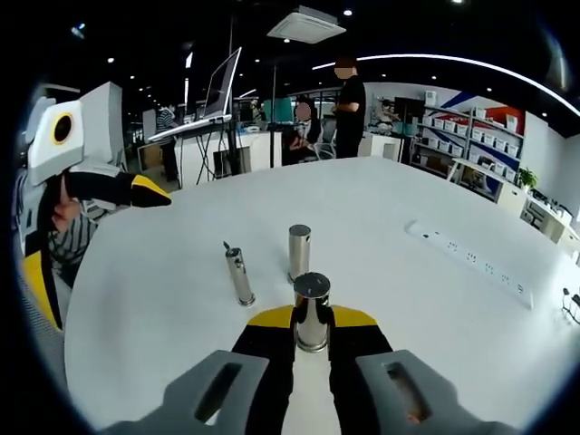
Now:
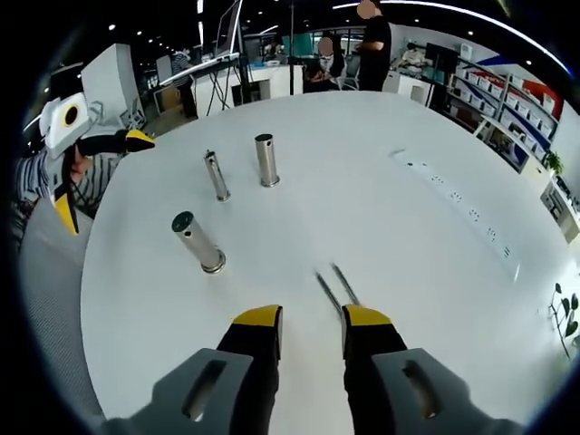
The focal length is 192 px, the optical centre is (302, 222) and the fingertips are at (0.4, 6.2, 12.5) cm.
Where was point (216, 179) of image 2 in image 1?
[239, 282]
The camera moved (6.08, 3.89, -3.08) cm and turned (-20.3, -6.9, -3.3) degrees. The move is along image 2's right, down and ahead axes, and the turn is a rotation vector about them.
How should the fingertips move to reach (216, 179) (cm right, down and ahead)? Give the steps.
In image 1: (239, 282)
Lens distortion: too large to triangulate
Depth ≈ 19.7 cm
Right of the camera ≈ -9.7 cm
Down from the camera ≈ -4.8 cm
From the fingertips = (right, down, depth) − fingertips = (-9.7, -4.8, 19.7) − (0.4, 6.2, 12.5) = (-10.1, -11.0, 7.2) cm
Is that point where the fingertips would close? no
